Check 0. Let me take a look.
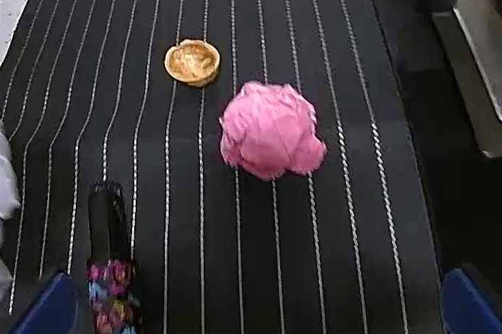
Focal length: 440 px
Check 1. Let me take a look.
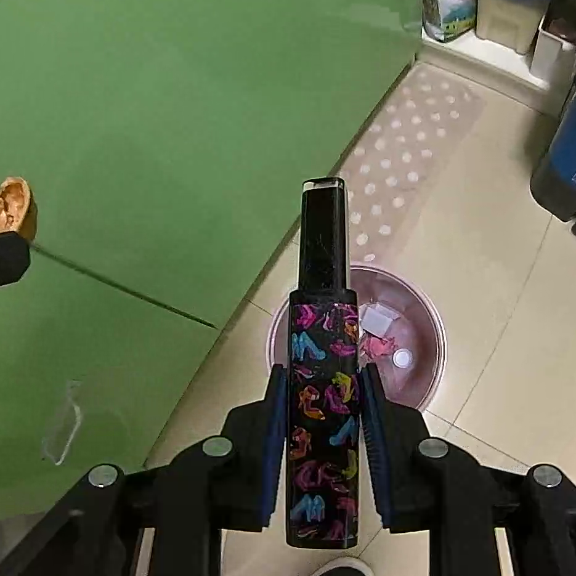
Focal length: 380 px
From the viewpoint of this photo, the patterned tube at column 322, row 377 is 0.109 m away.
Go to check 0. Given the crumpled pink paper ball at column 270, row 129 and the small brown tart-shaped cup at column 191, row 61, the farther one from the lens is the small brown tart-shaped cup.
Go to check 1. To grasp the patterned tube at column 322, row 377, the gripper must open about 0.021 m.
